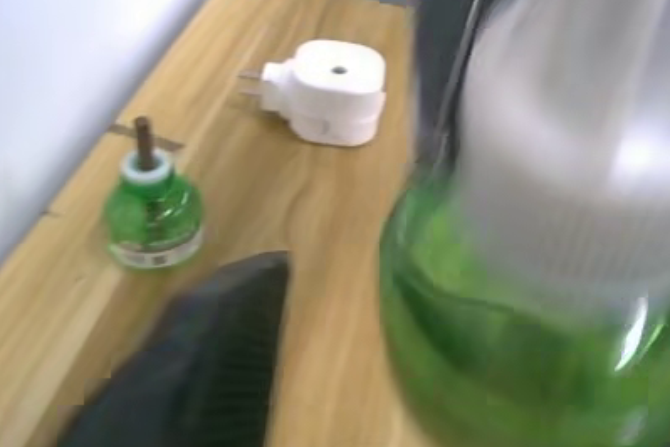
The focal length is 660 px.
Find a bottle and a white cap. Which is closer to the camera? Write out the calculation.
Bottle: pixel (155, 207), depth ~ 29.9 cm
White cap: pixel (561, 81), depth ~ 5.8 cm
Depths: 5.8 < 29.9
Answer: white cap
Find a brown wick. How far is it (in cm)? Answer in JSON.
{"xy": [148, 165], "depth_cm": 29.5}
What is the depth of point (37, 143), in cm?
30.2
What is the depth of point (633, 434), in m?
0.075
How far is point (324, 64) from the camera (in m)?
0.387
